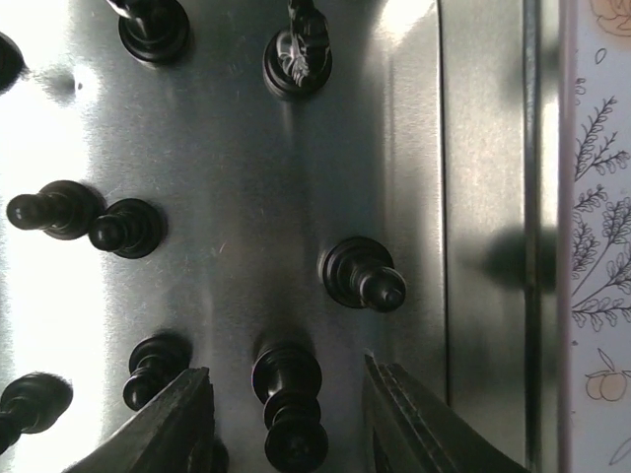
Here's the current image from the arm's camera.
How far away from the viewer does the shiny tin @ <245, 197> sit (inches)? Format: JSON
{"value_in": 4.5}

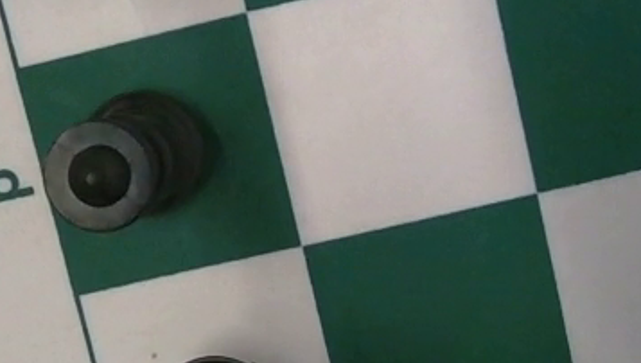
How far away from the viewer does the surface at <496, 108> sit (inches)? Format: JSON
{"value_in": 4.8}

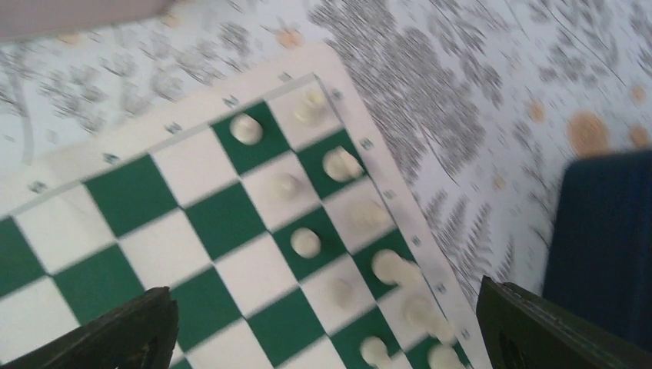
How far away from the viewer does the board @ <138, 192> sit (inches)? Format: JSON
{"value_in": 7.3}

